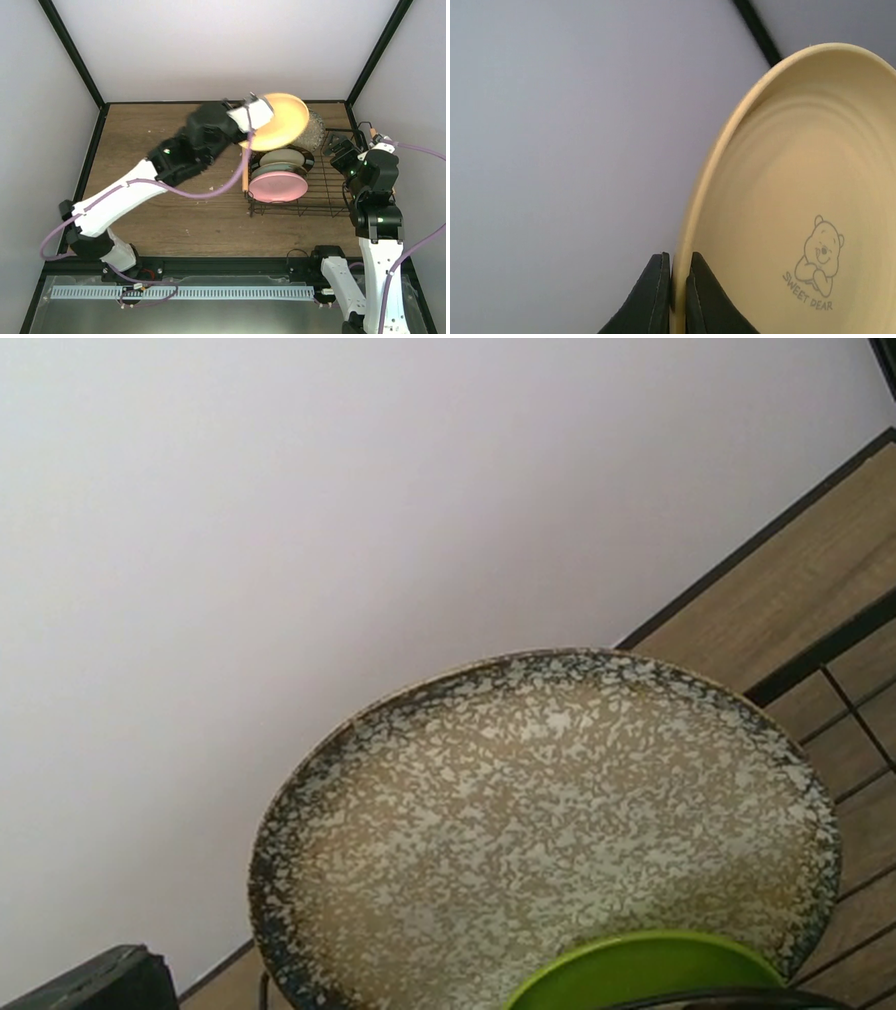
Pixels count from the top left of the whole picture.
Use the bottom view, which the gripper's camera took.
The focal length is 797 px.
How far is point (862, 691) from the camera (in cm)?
50.9
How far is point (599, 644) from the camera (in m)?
0.720
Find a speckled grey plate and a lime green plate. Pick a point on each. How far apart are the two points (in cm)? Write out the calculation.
Speckled grey plate: pixel (532, 821), depth: about 36.0 cm
Lime green plate: pixel (632, 968), depth: about 36.1 cm
Offset in the image plane: about 8.1 cm
Depth offset = 36.1 - 36.0 = 0.1 cm
Total distance = sqrt(offset in the image plane^2 + depth offset^2) = sqrt(8.1^2 + 0.1^2) = 8.1 cm
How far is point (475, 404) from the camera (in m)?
0.574
